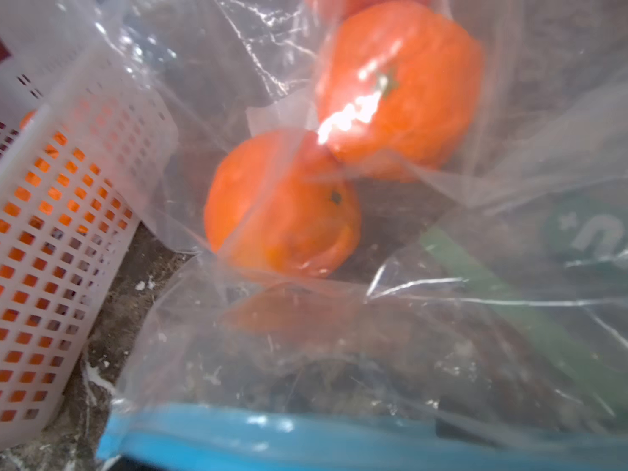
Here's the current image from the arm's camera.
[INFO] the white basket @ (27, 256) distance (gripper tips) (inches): 8.0
